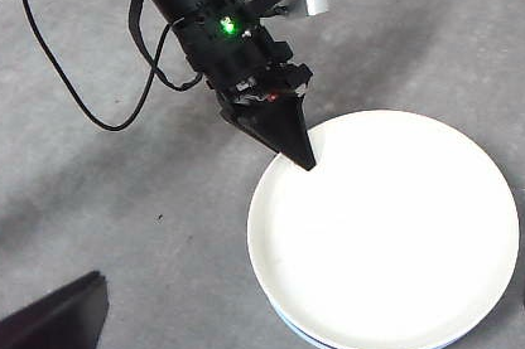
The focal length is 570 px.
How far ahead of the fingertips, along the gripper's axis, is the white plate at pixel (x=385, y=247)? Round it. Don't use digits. twenty-nine centimetres
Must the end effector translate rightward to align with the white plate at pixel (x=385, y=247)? yes
